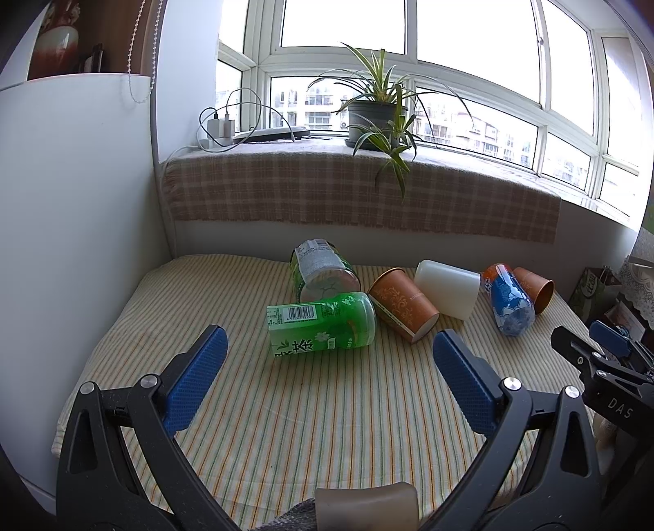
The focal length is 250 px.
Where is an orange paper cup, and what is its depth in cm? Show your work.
Location: (400, 303)
Opposite edges: (384, 321), (419, 290)
Size in pixels = sqrt((419 - 384)**2 + (321 - 290)**2) = 47 px
Real size ~ 5.8 cm
Distance from the camera = focal length * real size / size in pixels = 250 * 5.8 / 47 = 30.9 cm
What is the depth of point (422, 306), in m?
0.281
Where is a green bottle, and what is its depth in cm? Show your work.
Location: (341, 321)
Opposite edges: (269, 332), (374, 317)
Size in pixels = sqrt((374 - 269)**2 + (332 - 317)**2) = 106 px
Real size ~ 11.1 cm
Distance from the camera = focal length * real size / size in pixels = 250 * 11.1 / 106 = 26.2 cm
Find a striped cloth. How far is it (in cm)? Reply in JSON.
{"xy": [278, 428], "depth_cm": 19.5}
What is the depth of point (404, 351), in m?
0.286
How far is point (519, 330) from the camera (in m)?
0.280
